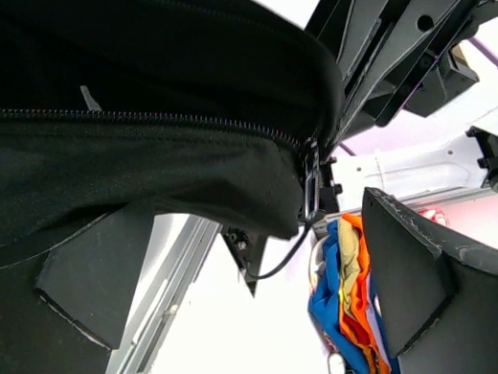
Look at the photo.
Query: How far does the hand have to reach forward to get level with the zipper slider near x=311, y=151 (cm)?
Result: About 1.2 cm along the axis.
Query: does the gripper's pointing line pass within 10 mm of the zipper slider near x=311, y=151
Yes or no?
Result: No
